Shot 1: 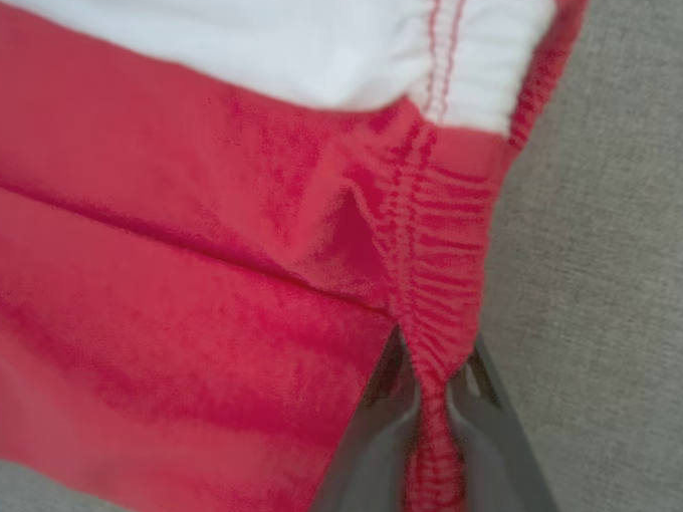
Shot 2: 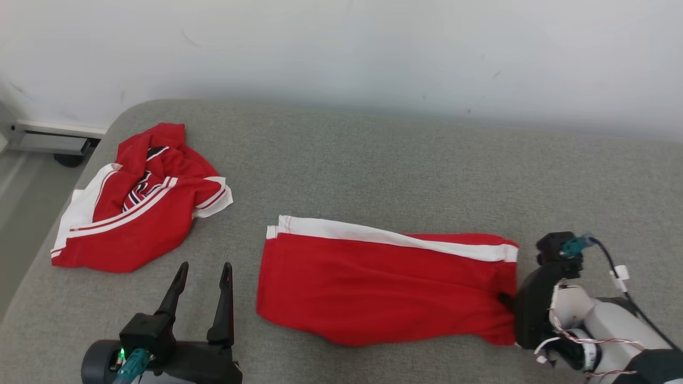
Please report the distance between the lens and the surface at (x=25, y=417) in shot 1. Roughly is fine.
roughly 0.15 meters
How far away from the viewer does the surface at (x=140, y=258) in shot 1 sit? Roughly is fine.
roughly 0.14 meters
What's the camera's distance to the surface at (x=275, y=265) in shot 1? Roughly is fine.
roughly 0.13 meters
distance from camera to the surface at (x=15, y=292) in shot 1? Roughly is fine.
roughly 0.16 meters
